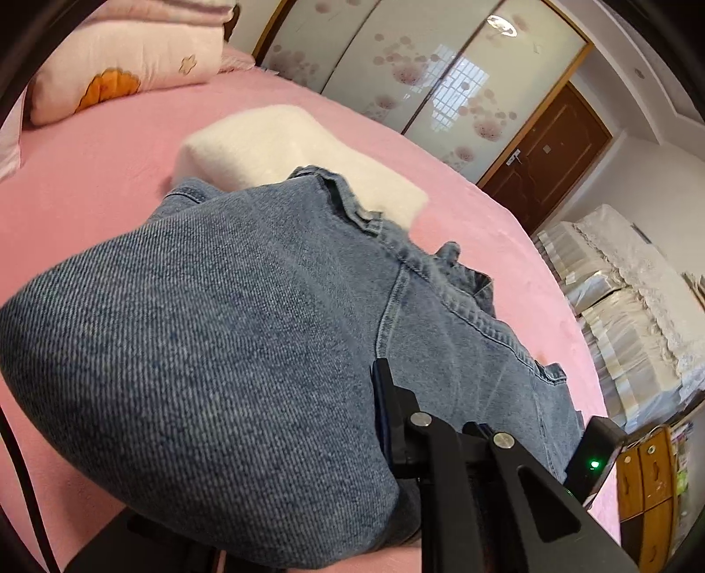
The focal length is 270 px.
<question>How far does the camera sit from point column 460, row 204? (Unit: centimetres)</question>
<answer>The camera sees point column 460, row 204 at a depth of 69.9 cm.</answer>
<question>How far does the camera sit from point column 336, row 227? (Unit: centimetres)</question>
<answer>The camera sees point column 336, row 227 at a depth of 19.3 cm.</answer>
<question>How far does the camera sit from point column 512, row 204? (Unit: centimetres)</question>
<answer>The camera sees point column 512, row 204 at a depth of 228.6 cm.</answer>
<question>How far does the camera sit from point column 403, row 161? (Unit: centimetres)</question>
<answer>The camera sees point column 403, row 161 at a depth of 72.1 cm.</answer>
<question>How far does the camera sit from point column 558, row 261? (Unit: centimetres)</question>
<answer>The camera sees point column 558, row 261 at a depth of 135.3 cm.</answer>
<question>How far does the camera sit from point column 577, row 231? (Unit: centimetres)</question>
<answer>The camera sees point column 577, row 231 at a depth of 131.2 cm.</answer>
